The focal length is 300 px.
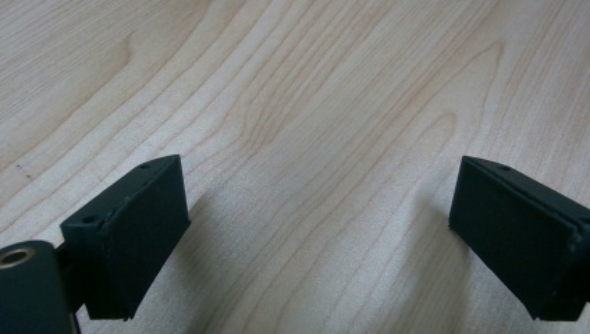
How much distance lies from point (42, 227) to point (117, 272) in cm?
6.0

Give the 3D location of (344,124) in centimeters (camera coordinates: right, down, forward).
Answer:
(1.9, -1.6, 11.5)

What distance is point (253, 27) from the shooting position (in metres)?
0.136

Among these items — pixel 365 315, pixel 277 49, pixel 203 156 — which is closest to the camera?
pixel 365 315

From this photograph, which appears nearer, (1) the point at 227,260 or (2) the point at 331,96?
(1) the point at 227,260

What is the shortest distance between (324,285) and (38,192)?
0.334 feet

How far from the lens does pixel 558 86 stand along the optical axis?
123mm

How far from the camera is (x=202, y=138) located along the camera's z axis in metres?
0.112

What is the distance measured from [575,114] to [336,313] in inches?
4.71

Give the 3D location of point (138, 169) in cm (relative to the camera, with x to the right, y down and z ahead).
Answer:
(-4.2, 0.0, 8.1)

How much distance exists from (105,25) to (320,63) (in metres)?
0.100

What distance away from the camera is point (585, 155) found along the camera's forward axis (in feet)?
0.359

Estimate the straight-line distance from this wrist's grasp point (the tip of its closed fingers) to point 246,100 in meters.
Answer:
0.044

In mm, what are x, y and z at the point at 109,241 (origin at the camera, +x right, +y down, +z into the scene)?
(-36, 15, 59)

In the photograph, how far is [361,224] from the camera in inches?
3.87

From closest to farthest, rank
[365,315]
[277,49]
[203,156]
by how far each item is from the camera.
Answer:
1. [365,315]
2. [203,156]
3. [277,49]

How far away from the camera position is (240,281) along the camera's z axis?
0.299ft

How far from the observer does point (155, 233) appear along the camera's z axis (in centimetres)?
7.4

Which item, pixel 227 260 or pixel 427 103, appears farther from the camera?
pixel 427 103

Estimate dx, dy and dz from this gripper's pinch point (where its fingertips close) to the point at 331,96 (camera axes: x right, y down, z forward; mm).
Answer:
(5, -35, 7)

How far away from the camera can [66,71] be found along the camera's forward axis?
125 mm

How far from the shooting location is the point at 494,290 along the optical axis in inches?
3.53

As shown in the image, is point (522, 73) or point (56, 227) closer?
point (56, 227)

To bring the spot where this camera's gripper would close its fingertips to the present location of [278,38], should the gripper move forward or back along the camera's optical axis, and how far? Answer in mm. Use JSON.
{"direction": "forward", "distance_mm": 20}

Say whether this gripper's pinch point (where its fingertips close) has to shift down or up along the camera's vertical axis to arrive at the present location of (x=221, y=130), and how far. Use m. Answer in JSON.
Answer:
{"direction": "up", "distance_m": 0.021}

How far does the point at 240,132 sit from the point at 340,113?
0.039 m

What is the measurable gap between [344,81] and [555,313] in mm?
96
